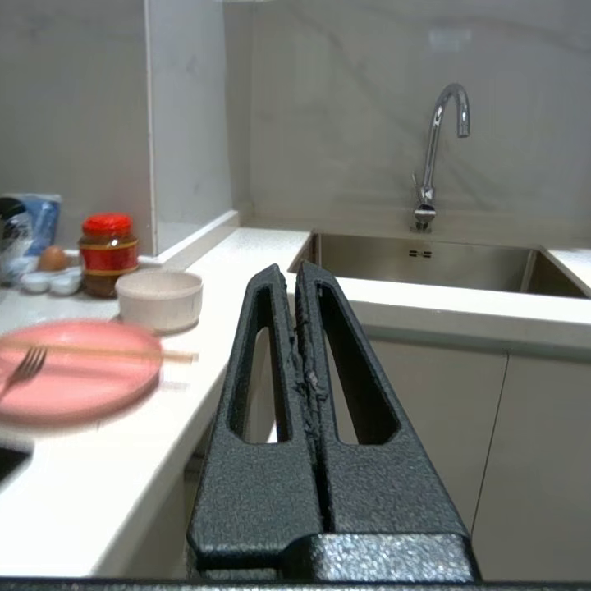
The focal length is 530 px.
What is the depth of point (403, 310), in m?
0.81
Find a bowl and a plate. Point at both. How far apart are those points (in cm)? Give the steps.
Bowl: pixel (159, 300), depth ≈ 67.1 cm
Plate: pixel (61, 368), depth ≈ 57.6 cm
Difference across the image ≈ 11.9 cm
Depth difference = 67.1 - 57.6 = 9.5 cm
Straight-line distance = √(difference across the image² + depth difference²) = √(11.9² + 9.5²) = 15.2 cm
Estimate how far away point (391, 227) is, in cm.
134.2
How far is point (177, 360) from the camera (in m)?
0.57
